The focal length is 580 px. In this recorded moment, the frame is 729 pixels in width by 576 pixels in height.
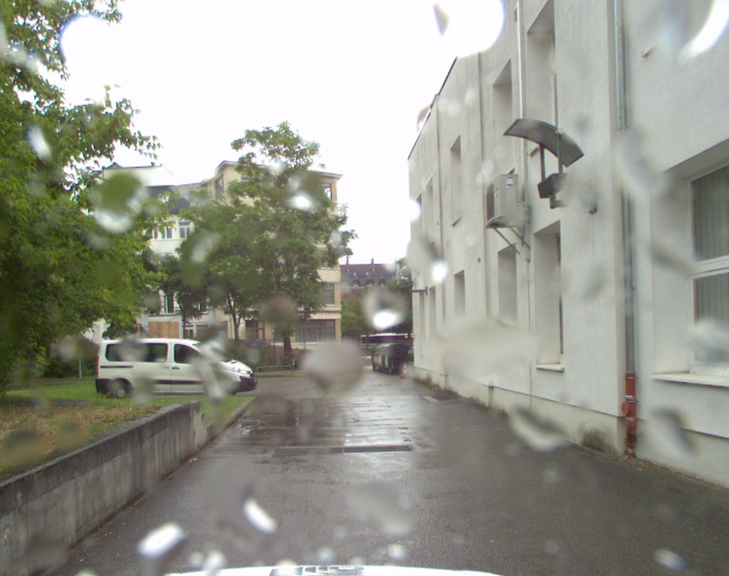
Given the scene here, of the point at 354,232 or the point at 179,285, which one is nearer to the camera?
the point at 179,285

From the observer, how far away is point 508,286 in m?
12.5

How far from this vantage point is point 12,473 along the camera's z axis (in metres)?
3.62

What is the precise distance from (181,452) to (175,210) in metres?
3.30

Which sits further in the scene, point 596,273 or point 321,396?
point 321,396

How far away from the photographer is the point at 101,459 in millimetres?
4727

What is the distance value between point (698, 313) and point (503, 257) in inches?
217

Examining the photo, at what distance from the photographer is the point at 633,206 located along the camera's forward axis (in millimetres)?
7549

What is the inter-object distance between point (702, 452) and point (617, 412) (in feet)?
4.63

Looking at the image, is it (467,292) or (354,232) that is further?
(354,232)

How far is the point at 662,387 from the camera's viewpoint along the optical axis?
6.85m

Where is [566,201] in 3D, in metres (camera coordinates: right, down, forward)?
(2.96, -1.23, 9.15)

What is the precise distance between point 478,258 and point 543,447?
585cm

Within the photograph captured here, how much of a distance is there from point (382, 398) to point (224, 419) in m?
5.29

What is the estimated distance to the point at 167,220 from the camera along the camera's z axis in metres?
7.74

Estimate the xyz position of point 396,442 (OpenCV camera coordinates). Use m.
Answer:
(0.48, 2.47, 9.26)

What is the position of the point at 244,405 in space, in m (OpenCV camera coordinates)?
(-3.06, 2.92, 14.15)

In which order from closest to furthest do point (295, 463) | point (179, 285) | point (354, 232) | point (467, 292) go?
point (295, 463), point (467, 292), point (179, 285), point (354, 232)

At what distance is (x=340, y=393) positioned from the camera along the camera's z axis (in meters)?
17.5

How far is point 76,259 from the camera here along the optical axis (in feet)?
25.8

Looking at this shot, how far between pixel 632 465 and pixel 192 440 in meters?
5.79

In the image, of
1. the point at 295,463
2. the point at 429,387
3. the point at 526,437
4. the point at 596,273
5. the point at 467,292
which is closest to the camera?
the point at 295,463

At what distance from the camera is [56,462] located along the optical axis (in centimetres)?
392
